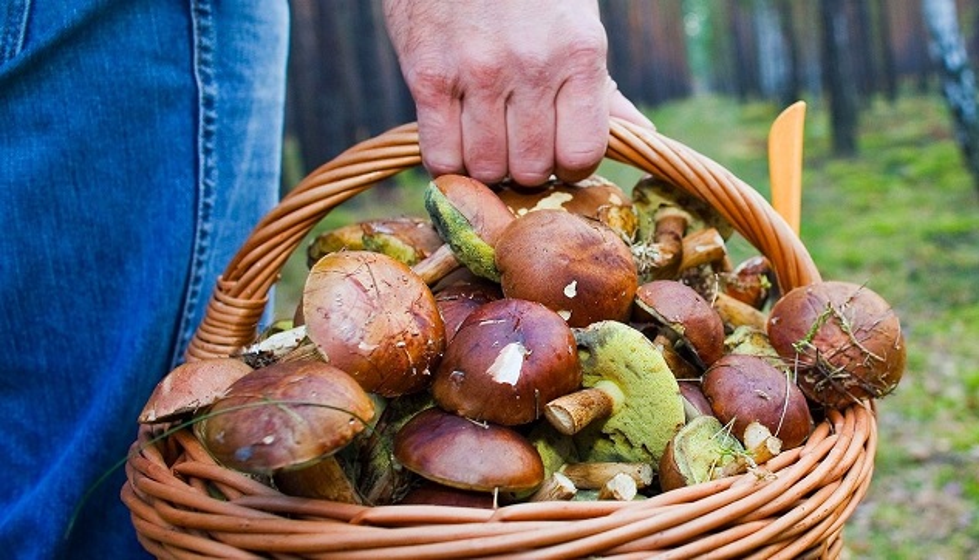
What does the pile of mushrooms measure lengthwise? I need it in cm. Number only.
34.0

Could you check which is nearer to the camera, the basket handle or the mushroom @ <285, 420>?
mushroom

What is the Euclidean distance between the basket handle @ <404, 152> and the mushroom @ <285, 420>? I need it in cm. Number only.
22.4

